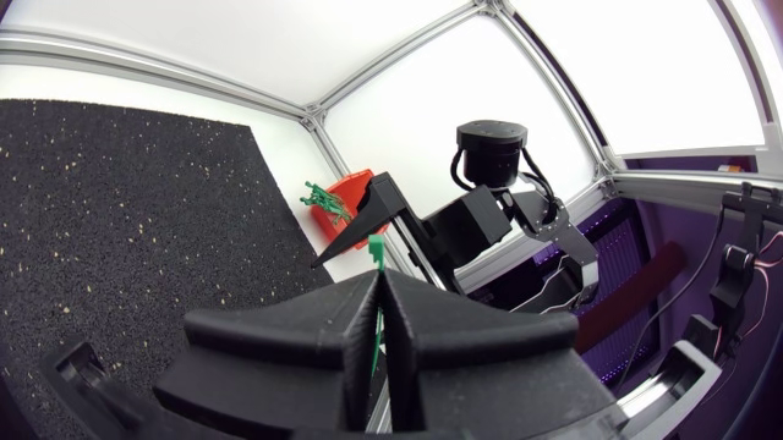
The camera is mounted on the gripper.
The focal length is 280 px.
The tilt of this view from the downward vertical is 76 degrees.
